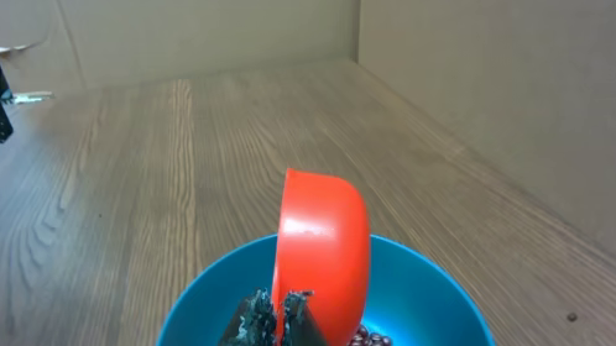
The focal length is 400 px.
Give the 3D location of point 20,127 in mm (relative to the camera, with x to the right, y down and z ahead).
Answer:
(-544, -85, 722)

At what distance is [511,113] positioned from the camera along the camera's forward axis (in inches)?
19.06

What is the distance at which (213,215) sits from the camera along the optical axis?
1.514ft

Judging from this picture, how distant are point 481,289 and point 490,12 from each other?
32.8cm

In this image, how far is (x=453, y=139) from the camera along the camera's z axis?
0.603 m

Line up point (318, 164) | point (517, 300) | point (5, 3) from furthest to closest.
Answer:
1. point (5, 3)
2. point (318, 164)
3. point (517, 300)

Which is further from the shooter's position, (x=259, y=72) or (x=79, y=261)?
(x=259, y=72)

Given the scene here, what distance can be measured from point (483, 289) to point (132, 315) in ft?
1.004

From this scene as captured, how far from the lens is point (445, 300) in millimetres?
231

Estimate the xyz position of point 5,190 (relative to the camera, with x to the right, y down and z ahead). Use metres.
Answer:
(-0.420, 0.025, 0.529)

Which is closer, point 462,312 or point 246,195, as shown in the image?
point 462,312

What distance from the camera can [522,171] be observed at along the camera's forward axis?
1.584ft

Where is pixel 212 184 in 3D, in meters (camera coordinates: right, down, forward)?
(-0.126, 0.015, 0.520)

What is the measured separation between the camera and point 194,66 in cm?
90.8

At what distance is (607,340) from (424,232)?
6.48 inches

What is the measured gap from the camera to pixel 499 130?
51.1 cm

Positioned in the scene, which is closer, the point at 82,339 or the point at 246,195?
the point at 82,339

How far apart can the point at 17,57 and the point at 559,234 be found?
1018 millimetres

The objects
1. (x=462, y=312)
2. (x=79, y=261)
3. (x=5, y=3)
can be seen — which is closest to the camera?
(x=462, y=312)

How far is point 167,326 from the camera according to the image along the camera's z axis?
0.210m

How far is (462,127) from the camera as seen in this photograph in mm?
586

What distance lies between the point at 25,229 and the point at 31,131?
1.092ft

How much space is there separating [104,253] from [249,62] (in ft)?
2.058
